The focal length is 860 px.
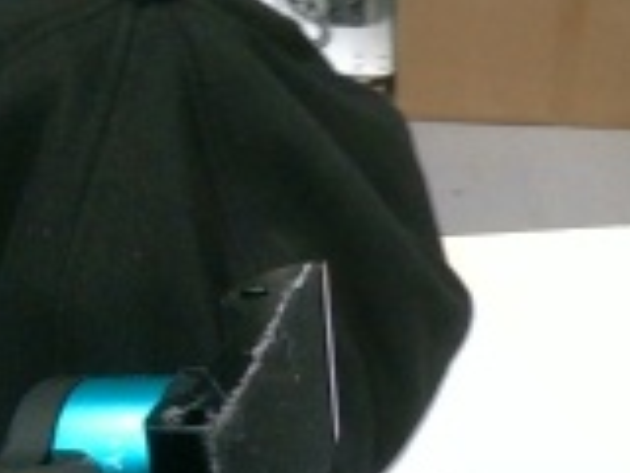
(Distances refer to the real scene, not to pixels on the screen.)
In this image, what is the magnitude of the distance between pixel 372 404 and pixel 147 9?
0.423 feet

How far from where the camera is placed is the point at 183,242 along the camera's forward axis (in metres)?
0.228

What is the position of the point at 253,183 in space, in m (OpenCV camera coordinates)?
(-0.015, -0.014, 0.243)

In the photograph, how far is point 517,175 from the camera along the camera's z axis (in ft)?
6.127

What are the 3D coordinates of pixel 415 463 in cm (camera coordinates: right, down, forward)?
(5.2, 11.6, 43.2)

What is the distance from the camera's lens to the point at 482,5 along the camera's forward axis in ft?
6.198

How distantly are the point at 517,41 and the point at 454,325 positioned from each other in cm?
175.1

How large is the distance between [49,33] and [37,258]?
0.060 meters

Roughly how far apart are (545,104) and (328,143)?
186.0 centimetres

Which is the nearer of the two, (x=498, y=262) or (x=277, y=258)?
(x=277, y=258)

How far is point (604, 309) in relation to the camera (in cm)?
51.9

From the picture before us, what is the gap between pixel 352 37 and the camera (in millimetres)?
2197

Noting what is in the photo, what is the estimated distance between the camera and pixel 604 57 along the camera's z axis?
1912mm

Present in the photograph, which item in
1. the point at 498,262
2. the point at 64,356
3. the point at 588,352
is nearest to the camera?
the point at 64,356

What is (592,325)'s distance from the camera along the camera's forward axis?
1.667 feet

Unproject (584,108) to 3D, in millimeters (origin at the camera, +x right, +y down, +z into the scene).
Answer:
(647, -309, 1994)

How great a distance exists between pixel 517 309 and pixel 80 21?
0.353 metres

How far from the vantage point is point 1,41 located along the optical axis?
0.793 ft

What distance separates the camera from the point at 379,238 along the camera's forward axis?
10.03 inches

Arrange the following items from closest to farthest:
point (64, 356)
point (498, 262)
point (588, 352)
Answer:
point (64, 356)
point (588, 352)
point (498, 262)

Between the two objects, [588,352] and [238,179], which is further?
[588,352]

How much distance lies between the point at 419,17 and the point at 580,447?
161.5 centimetres

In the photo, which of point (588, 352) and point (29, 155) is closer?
point (29, 155)
